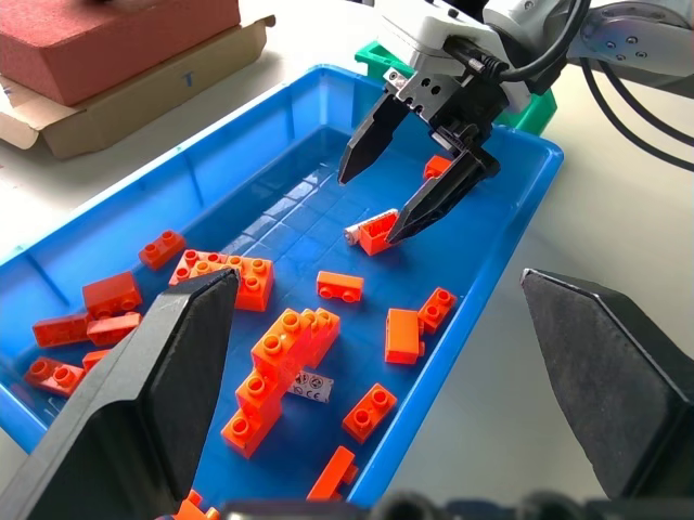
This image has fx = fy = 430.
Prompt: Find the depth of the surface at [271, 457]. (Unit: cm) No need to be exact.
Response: Roughly 22 cm.

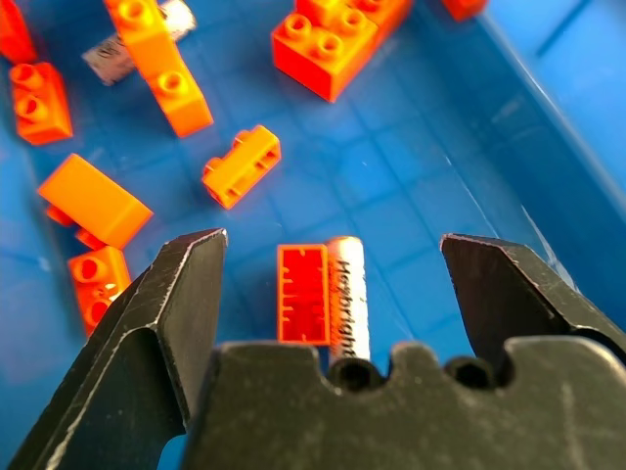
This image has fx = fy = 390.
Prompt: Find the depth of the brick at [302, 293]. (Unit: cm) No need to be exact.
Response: Roughly 12 cm.

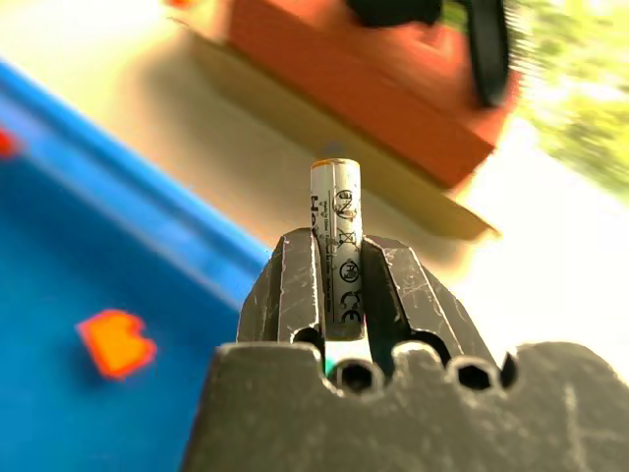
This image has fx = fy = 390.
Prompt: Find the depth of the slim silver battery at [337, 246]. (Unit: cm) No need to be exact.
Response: Roughly 9 cm.

